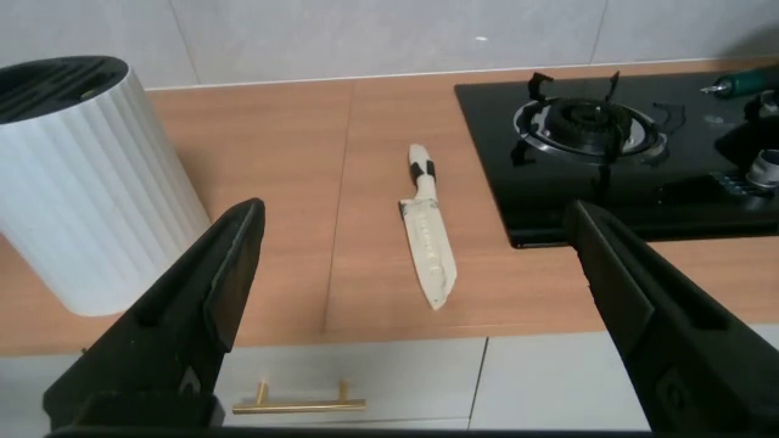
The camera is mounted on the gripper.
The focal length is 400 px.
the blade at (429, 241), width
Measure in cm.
3.9 cm
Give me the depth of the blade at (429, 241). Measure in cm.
41.0 cm
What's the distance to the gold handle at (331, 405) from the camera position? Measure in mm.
433 mm
